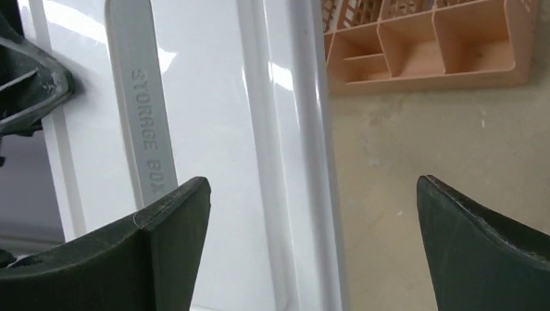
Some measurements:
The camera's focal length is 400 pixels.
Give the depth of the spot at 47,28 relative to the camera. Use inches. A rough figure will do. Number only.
11

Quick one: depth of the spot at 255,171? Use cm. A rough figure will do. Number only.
20

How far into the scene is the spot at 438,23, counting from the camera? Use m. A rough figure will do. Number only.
0.44

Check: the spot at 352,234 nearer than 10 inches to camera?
no

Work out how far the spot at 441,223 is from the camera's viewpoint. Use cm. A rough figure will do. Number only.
12

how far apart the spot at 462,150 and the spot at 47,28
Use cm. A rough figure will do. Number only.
43

